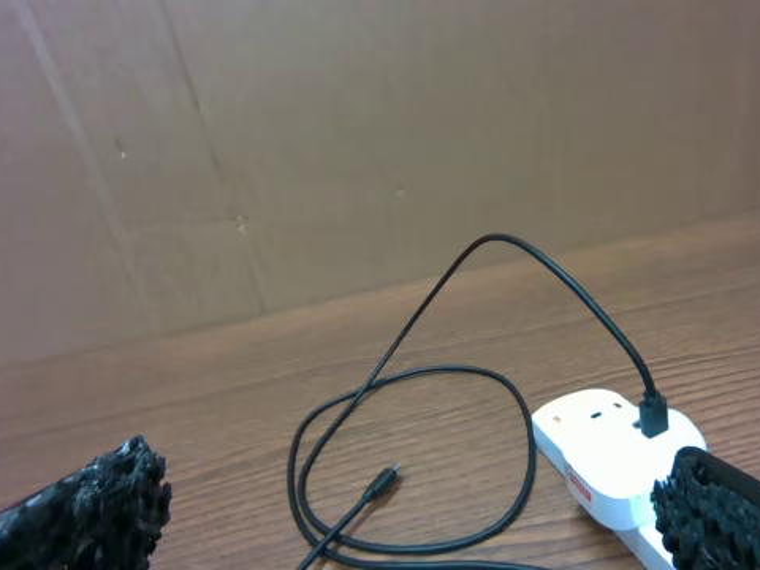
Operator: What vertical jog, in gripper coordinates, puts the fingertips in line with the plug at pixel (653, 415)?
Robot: down 9.6 cm
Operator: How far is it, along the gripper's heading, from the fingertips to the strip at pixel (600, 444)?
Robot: around 14.0 cm
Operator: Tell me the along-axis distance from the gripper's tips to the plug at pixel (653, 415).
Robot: around 13.4 cm
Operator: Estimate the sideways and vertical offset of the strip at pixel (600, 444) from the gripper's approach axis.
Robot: right 9.4 cm, down 11.9 cm
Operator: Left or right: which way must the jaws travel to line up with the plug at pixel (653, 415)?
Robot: right
